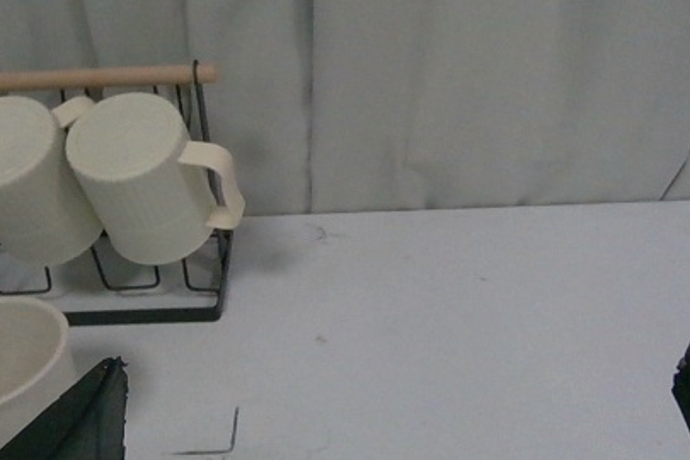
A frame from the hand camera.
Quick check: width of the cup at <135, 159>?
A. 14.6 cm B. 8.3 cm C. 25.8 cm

B

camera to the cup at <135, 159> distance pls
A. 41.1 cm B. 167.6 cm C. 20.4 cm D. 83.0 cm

A

